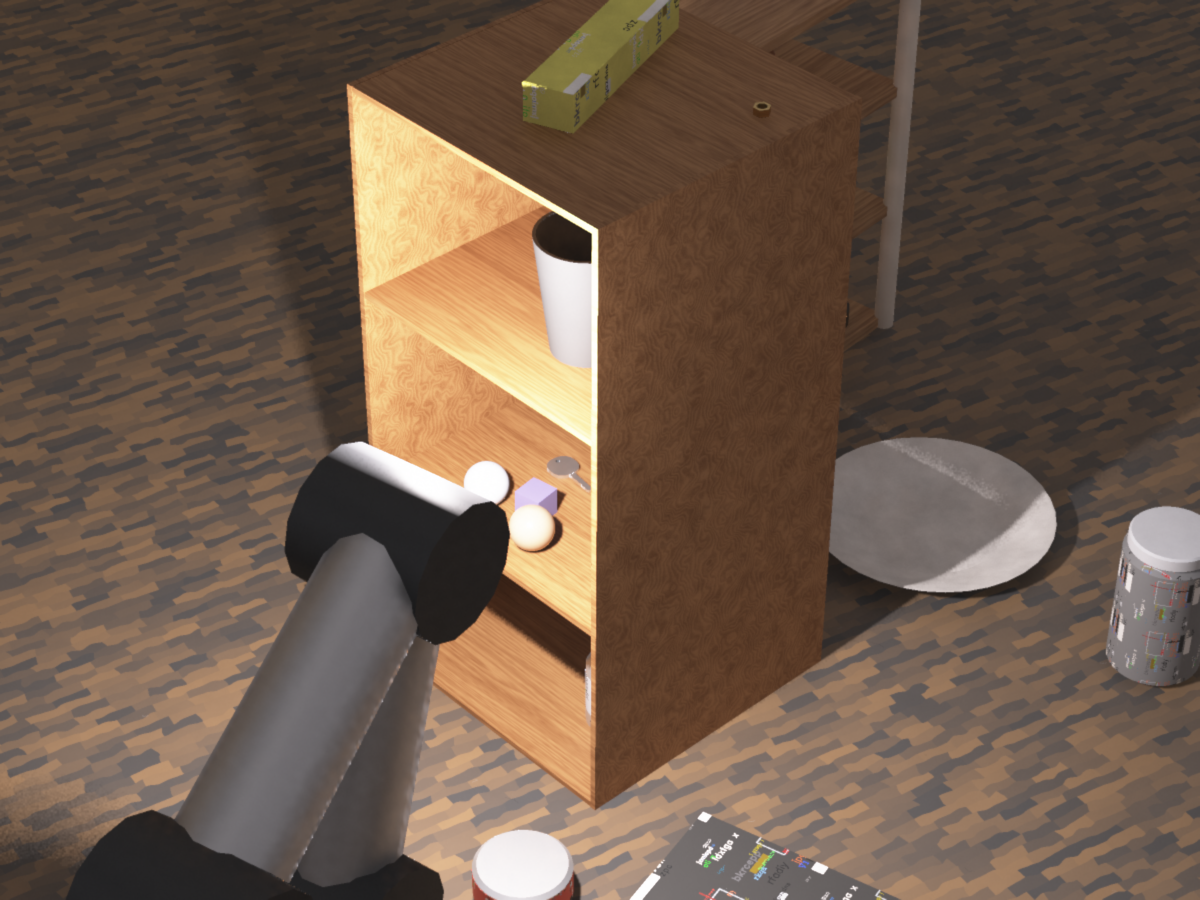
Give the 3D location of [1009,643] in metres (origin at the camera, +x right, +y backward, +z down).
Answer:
(0.384, -2.477, 0.182)

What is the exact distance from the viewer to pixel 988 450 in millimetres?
2675

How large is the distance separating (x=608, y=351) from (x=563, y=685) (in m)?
0.50

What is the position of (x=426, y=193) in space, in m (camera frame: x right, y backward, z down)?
(-0.146, -2.223, -0.216)

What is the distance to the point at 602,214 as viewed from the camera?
6.415ft

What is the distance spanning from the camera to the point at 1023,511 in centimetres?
261.4

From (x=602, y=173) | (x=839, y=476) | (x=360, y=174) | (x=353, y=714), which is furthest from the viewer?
(x=839, y=476)

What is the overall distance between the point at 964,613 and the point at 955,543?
0.10m

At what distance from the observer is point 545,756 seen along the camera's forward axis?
2.35 metres

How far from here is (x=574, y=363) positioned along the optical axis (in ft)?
7.01

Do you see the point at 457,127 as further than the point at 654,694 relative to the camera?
No

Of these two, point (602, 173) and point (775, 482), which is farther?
point (775, 482)

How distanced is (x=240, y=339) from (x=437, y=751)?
0.69 metres

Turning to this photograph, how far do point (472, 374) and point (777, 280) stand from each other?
14.29 inches

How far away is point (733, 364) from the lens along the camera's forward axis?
2.14 meters

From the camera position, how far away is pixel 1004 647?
8.111 feet

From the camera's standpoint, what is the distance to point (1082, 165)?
3.17 metres
